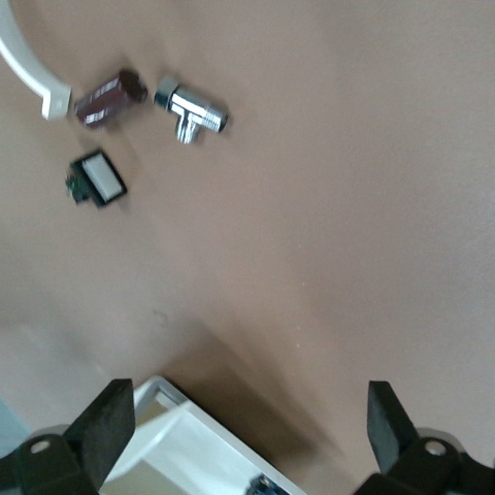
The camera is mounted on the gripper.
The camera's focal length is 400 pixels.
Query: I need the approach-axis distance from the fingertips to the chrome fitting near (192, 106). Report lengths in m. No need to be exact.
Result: 0.16 meters.
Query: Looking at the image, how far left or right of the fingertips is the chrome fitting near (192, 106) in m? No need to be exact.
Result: Left by 0.06 meters.
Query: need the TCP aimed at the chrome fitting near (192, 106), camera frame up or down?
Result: Up.
